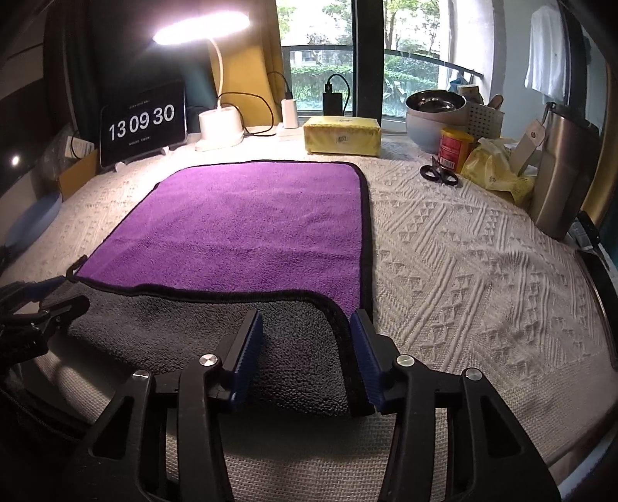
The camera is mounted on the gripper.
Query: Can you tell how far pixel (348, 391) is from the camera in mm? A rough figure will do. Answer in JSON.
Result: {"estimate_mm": 93}
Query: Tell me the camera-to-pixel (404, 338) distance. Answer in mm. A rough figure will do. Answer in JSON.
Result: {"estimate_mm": 128}
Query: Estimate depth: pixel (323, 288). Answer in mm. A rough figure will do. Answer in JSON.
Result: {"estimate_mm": 156}
